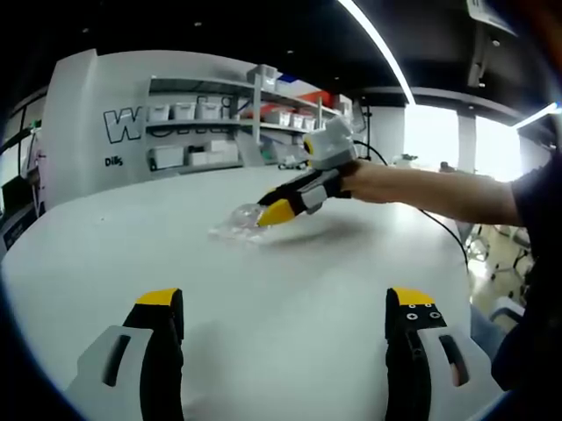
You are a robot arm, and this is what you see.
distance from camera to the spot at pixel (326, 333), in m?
0.130 m

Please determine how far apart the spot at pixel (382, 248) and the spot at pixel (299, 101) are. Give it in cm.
333.8 cm

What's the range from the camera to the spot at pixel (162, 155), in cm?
182.4 cm

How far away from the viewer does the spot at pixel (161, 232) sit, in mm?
293 mm

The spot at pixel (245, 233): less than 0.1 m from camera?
no

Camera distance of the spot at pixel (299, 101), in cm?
290.6 cm

